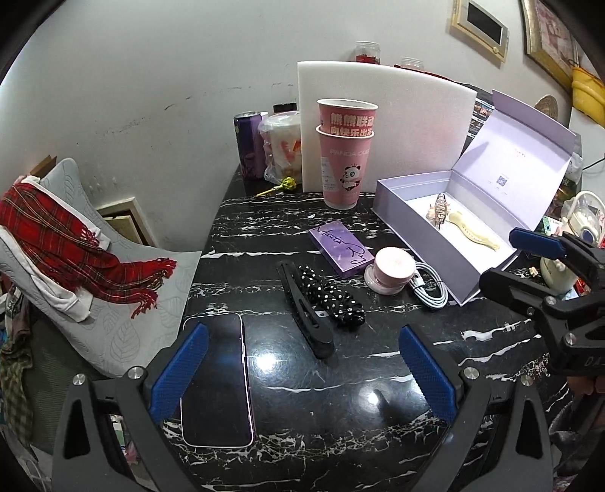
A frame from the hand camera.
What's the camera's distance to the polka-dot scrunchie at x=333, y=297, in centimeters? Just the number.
24.3
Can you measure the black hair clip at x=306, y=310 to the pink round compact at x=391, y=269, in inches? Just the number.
4.2
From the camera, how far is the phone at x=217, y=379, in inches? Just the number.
7.6
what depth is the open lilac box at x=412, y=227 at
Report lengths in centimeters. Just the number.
30.2
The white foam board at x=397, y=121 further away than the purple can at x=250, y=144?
nope
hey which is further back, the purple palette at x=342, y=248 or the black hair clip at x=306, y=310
purple palette
